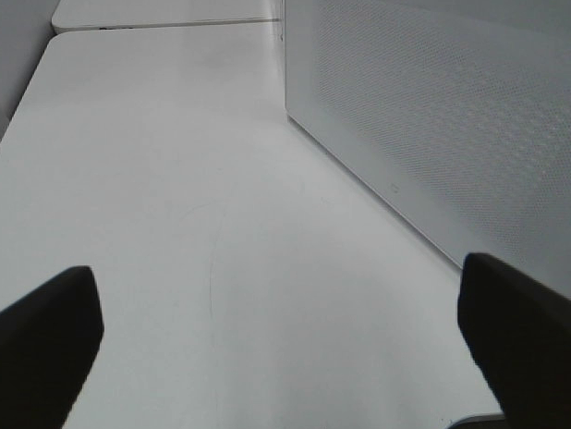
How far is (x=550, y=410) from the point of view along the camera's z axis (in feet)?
0.294

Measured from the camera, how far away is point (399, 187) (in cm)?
41.8

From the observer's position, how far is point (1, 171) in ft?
1.626

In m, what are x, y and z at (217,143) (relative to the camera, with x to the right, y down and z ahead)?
(-0.078, -0.081, 0.516)

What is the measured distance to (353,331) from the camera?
1.237 feet

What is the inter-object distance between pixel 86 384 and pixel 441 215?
31.2 cm

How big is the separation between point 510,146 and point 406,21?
11.3 centimetres

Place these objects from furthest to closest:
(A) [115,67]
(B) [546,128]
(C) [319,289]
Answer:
1. (A) [115,67]
2. (C) [319,289]
3. (B) [546,128]

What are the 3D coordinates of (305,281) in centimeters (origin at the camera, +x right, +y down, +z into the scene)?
(1.7, 5.9, 40.5)

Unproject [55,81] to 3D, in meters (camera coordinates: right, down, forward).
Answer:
(-0.302, -0.175, 0.594)

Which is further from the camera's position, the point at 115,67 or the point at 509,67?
the point at 115,67

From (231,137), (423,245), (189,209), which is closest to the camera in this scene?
(423,245)

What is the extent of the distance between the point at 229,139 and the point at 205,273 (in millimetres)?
176

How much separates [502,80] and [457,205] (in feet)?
0.372

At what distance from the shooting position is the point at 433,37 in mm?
306

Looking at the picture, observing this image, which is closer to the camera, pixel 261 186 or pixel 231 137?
pixel 261 186

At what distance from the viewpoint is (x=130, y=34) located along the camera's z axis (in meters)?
0.662

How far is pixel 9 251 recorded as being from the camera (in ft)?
1.416

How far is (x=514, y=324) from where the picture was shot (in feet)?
0.329

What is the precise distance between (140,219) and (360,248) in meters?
0.216

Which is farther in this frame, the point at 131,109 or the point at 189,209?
the point at 131,109

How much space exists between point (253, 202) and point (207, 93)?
0.625ft

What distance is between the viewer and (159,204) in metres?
0.463
